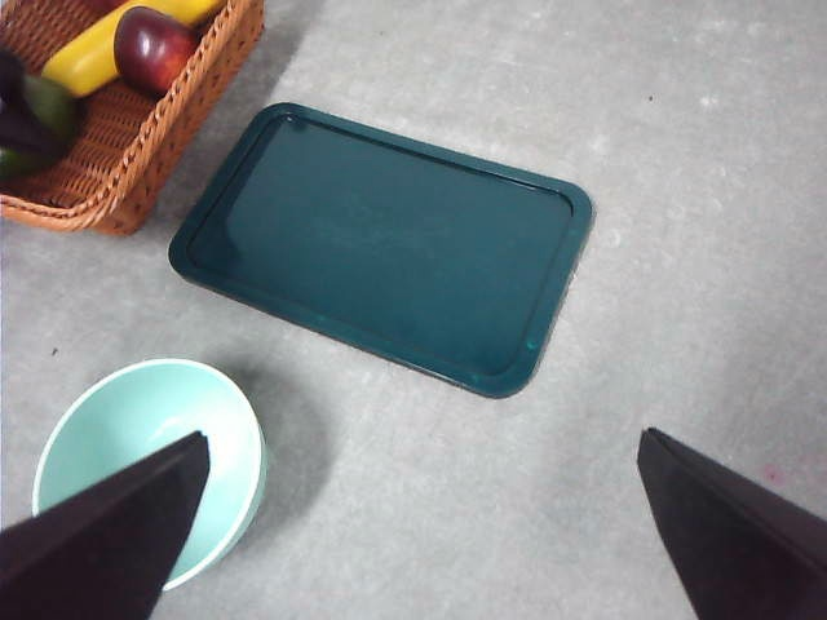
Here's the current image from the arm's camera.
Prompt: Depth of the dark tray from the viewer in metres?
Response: That's 0.408 metres.

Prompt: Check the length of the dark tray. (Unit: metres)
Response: Around 0.275 metres, longest side.

